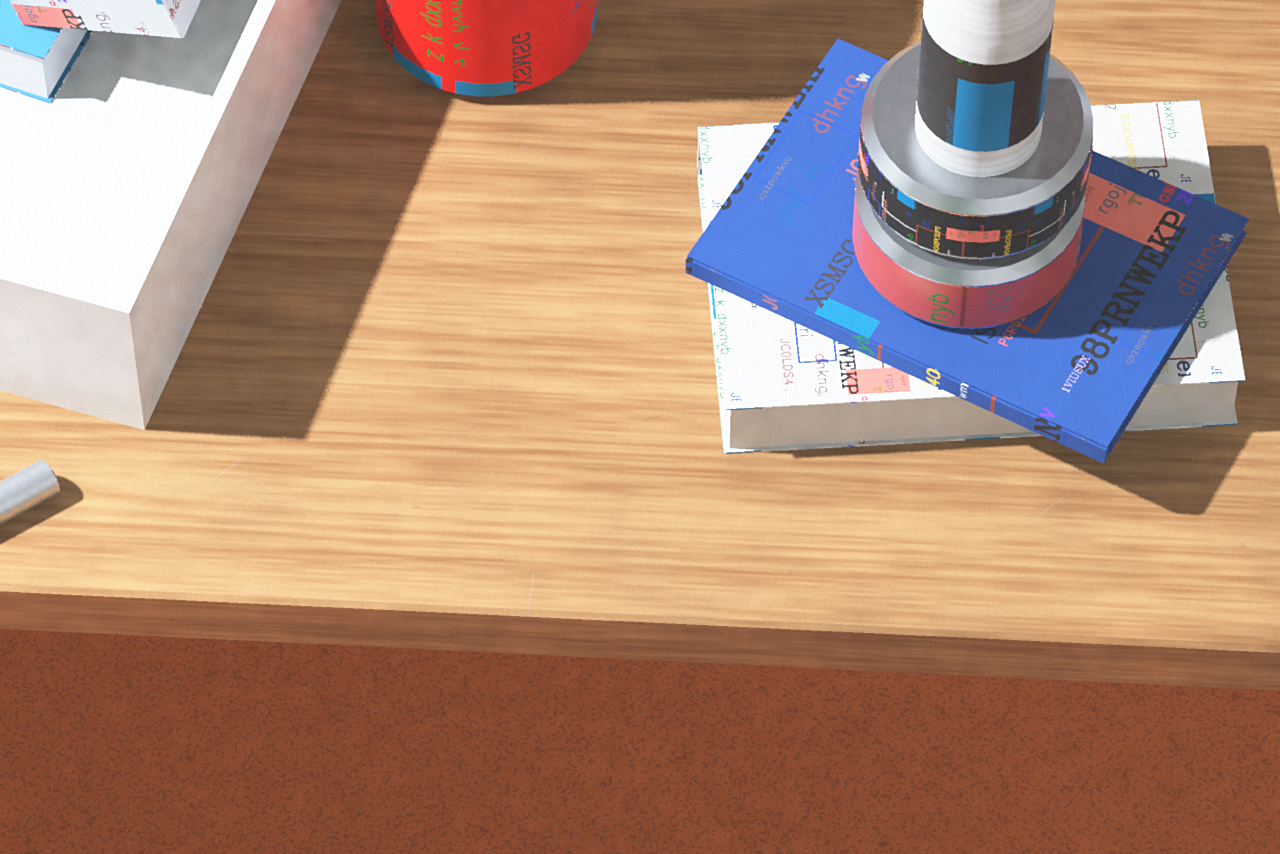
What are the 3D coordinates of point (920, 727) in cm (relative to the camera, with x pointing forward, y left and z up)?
(262.6, -14.0, -15.0)

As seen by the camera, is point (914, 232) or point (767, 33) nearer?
point (914, 232)

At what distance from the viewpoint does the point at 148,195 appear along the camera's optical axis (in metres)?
2.03

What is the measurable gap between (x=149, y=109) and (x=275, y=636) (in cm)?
23.4

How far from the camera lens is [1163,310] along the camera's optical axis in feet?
6.42

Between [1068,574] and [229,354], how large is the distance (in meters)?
0.33

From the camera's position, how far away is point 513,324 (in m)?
2.00

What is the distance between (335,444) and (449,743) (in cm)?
66.9

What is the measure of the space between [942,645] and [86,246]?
0.37 meters

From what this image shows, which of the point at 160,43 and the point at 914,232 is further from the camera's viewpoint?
the point at 160,43

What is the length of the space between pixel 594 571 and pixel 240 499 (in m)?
0.14

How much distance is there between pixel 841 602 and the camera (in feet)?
6.33

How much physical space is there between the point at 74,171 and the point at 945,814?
28.80 inches

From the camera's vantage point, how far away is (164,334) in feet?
6.44

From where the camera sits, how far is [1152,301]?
6.422 ft

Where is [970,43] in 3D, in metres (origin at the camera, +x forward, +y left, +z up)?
(1.841, -0.116, 0.134)

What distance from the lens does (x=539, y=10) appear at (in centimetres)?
201.9

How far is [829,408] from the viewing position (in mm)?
1949

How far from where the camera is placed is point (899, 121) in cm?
191.7

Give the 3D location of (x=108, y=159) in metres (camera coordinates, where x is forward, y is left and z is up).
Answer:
(2.039, 0.206, 0.104)
